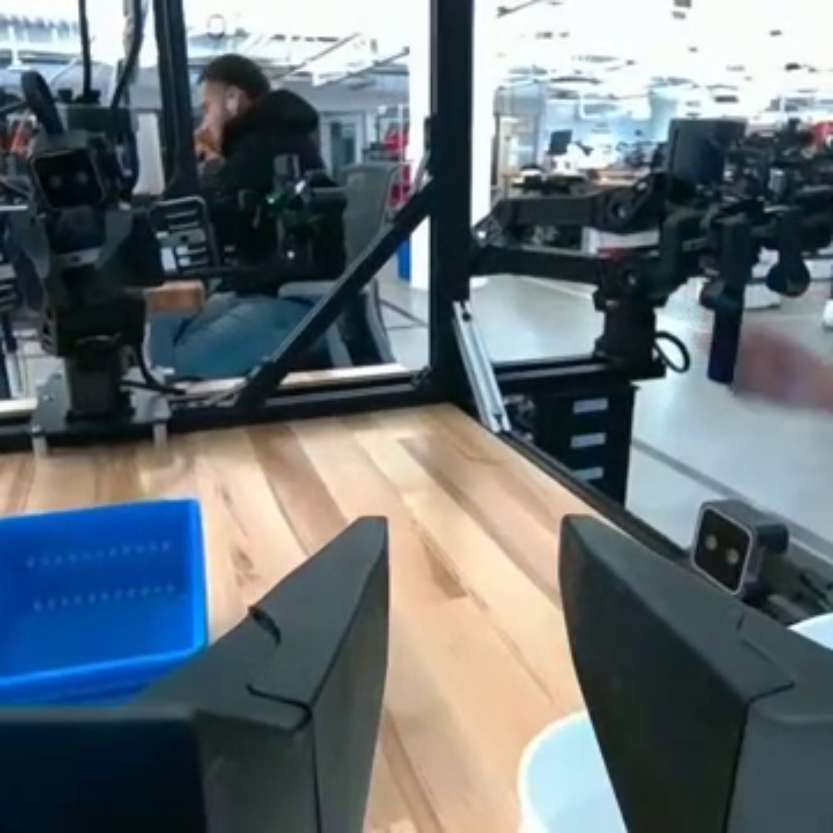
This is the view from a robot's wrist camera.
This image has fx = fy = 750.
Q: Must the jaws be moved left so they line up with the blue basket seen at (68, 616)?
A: yes
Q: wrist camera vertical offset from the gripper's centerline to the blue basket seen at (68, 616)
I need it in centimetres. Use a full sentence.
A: The TCP, moving up or down in the tool frame to center on the blue basket seen at (68, 616), needs to go 18.3 cm down.
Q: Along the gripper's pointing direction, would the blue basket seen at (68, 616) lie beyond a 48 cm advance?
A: no
